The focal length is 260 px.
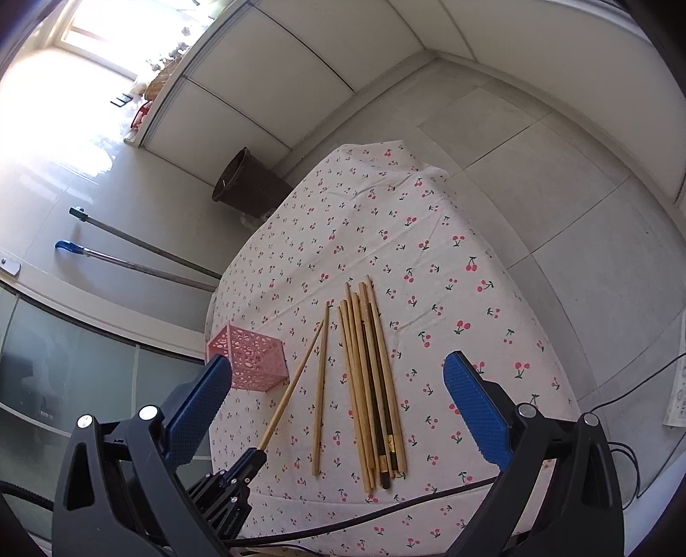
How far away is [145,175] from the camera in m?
0.841

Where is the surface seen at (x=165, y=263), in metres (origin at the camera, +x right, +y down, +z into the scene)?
(-0.599, -0.068, 0.775)

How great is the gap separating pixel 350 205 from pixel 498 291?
0.258 metres

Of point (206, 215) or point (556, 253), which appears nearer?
point (556, 253)

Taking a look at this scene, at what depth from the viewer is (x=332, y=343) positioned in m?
0.342

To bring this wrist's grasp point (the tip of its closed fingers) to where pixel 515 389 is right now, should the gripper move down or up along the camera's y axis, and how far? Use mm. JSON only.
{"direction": "down", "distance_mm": 57}

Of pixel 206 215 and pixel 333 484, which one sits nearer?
pixel 333 484

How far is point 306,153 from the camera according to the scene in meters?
1.159

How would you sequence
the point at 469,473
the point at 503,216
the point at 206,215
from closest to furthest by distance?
the point at 469,473 < the point at 503,216 < the point at 206,215

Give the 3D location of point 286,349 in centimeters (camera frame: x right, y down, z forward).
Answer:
(-8.2, 10.3, 40.0)

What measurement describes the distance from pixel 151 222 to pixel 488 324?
105.2cm

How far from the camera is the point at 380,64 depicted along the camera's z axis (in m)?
0.830

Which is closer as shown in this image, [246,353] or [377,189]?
[246,353]

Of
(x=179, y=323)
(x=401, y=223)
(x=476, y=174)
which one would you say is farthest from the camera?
(x=179, y=323)

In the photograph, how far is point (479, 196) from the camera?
539mm

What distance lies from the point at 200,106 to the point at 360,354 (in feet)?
3.801

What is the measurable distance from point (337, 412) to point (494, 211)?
51.8 cm

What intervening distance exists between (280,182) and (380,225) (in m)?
0.837

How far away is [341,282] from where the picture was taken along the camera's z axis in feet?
1.212

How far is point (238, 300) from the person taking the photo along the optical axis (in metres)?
0.550

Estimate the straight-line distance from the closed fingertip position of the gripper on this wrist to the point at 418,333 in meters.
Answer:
0.163

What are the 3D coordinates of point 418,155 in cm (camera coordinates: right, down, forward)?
(24.4, -38.8, 71.1)

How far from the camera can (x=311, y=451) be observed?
0.300 m

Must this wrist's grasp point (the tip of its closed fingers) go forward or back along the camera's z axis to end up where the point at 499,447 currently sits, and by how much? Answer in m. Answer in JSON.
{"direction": "back", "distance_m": 0.071}

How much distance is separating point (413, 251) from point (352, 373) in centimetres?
16.2

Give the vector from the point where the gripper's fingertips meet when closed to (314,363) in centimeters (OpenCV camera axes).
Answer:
(-3.4, 7.4, 22.2)

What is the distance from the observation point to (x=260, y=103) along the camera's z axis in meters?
0.892
